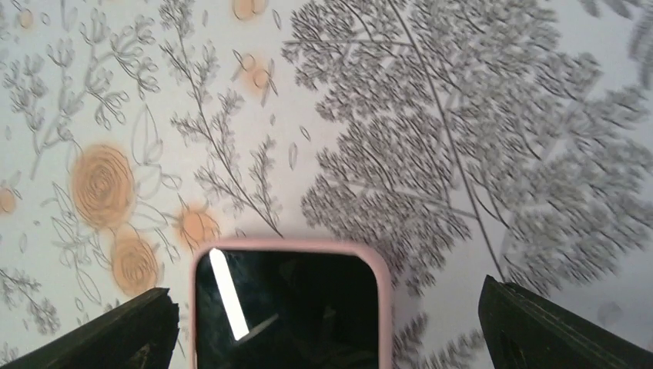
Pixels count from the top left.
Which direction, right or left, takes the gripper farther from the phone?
right

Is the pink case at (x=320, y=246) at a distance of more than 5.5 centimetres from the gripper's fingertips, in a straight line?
no

